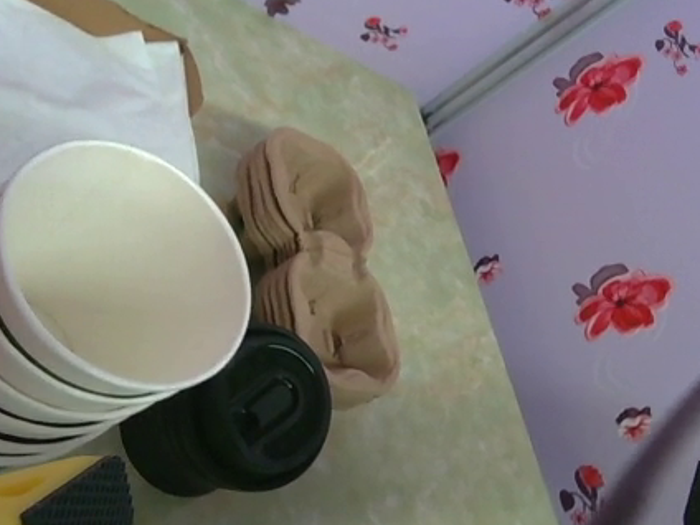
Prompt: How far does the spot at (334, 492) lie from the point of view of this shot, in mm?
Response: 488 mm

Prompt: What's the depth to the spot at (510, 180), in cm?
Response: 87 cm

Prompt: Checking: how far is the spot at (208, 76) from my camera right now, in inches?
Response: 24 in

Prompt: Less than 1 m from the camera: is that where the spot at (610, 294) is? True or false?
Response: true

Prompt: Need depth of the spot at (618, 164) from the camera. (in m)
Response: 0.77 m

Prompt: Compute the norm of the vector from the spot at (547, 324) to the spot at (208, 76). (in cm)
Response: 50 cm

